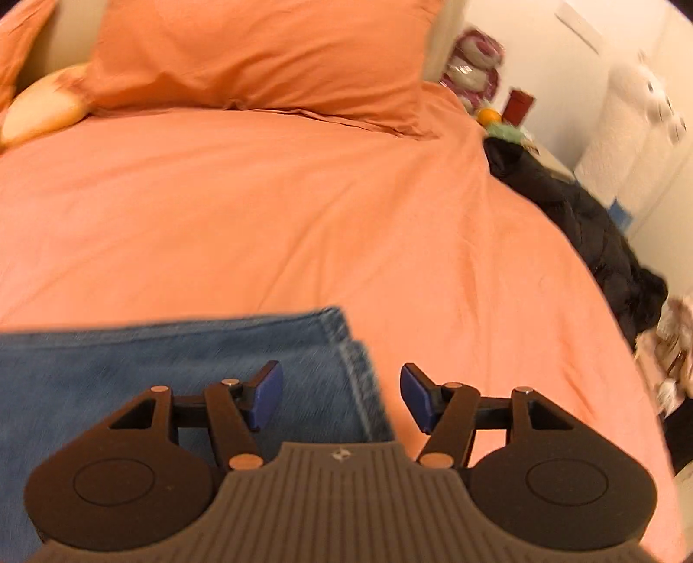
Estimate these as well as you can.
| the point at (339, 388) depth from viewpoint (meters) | 0.190 |
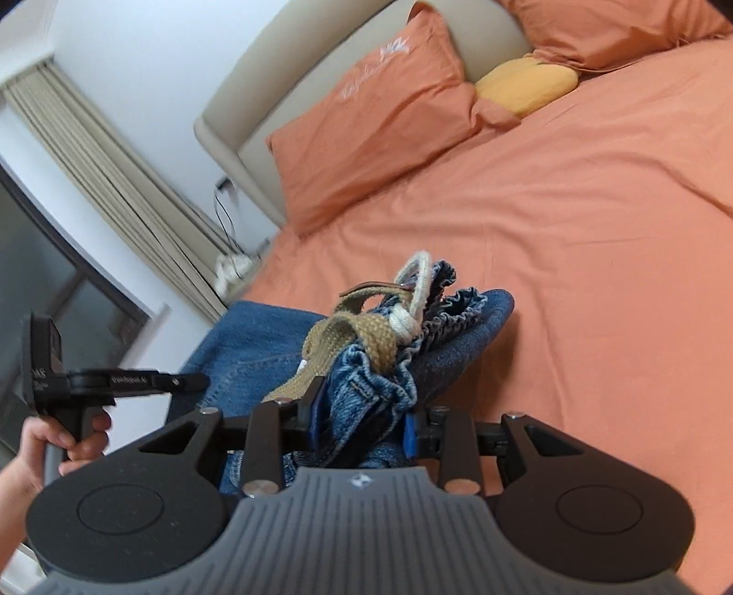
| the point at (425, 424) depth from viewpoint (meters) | 0.092 |
